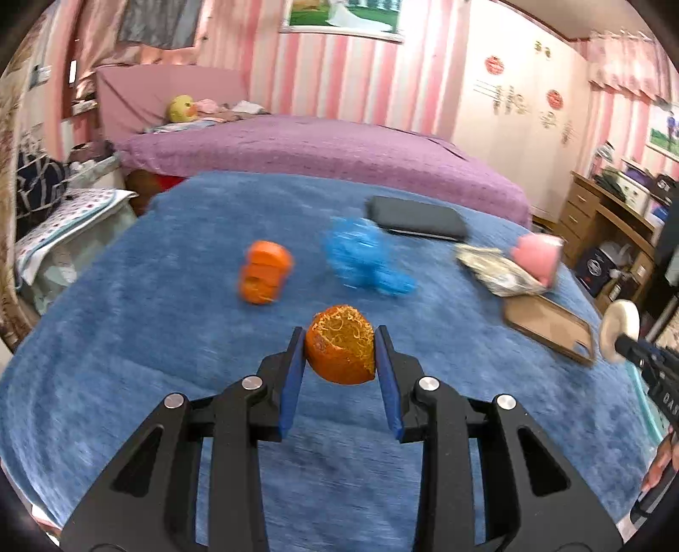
> Of the point at (342, 58) and the point at (396, 184), which is a longer way from the camera?
a. the point at (342, 58)
b. the point at (396, 184)
a
> Of the point at (550, 159) and the point at (297, 240), which is a longer way from the camera?
a. the point at (297, 240)
b. the point at (550, 159)
b
> Of the point at (405, 132) and the point at (225, 317), which is a longer way from the camera?
a. the point at (405, 132)
b. the point at (225, 317)
a
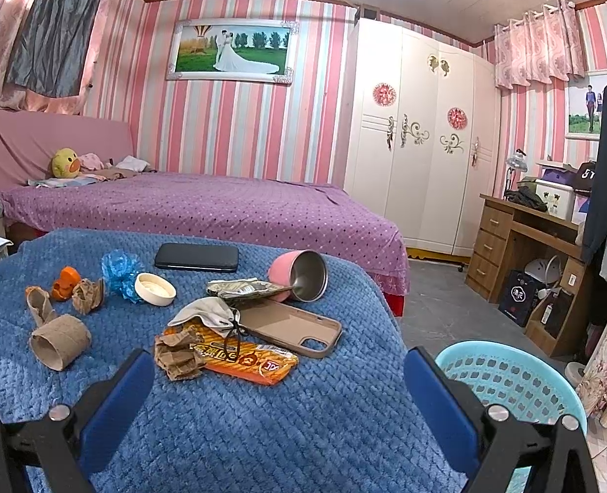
> Of the point at (302, 3) and the point at (434, 341), which is a longer way from the camera?
a. the point at (434, 341)
b. the point at (302, 3)
b
> Of the point at (191, 424) and the point at (412, 108), which is a longer way from the camera?
a. the point at (191, 424)
b. the point at (412, 108)
b
> Of the point at (508, 264) and the point at (109, 130), which is a longer way from the camera?
a. the point at (109, 130)
b. the point at (508, 264)
a
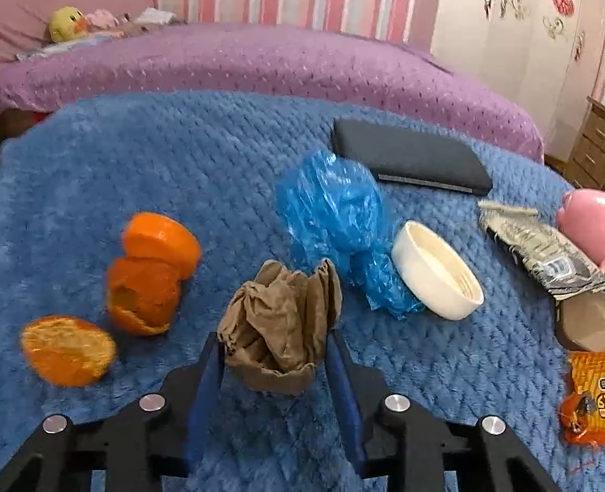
> Of the point at (304, 463) and the point at (336, 203), which is a longer way from the camera?
a. the point at (336, 203)
b. the point at (304, 463)
a
> Of the point at (431, 369) and the point at (316, 345), which is a longer way from the camera?
a. the point at (316, 345)
b. the point at (431, 369)
b
> Of the point at (101, 24) and the point at (385, 269), which is a longer way from the camera?
a. the point at (101, 24)
b. the point at (385, 269)
a
